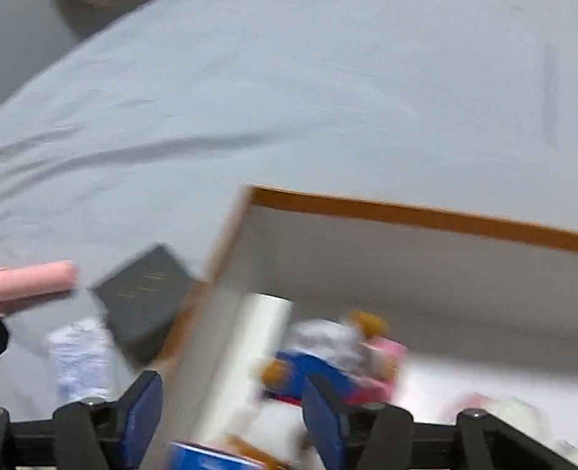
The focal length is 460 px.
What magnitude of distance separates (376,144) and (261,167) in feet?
0.394

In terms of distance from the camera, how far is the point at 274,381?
195 millimetres

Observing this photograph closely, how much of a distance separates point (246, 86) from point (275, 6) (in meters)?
0.335

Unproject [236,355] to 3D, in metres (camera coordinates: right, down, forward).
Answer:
(-0.030, 0.071, 0.263)

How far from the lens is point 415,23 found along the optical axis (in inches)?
27.20

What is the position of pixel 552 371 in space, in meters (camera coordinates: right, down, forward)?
(0.181, 0.088, 0.267)

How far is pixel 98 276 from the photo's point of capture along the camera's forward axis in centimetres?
37.7

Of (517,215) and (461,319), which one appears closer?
(461,319)

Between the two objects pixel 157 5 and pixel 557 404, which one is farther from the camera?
pixel 157 5

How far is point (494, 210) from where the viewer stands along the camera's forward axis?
15.08 inches

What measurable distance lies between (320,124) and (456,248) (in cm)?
28.5

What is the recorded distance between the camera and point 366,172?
0.433 m

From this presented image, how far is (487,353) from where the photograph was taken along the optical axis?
0.933 feet

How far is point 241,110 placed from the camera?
53.4 cm

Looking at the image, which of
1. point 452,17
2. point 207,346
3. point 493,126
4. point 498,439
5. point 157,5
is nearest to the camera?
point 498,439

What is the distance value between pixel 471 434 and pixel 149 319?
0.837 ft

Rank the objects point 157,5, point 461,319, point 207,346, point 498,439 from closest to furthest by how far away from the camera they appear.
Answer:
point 498,439 < point 207,346 < point 461,319 < point 157,5

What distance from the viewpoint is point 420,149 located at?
0.450 m

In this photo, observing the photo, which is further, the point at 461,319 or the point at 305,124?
the point at 305,124

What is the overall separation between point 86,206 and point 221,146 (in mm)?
156

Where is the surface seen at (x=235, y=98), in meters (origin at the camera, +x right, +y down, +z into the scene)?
(-0.064, -0.172, 0.559)

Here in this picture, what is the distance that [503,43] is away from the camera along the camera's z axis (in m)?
0.630

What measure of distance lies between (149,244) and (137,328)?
11.8 cm
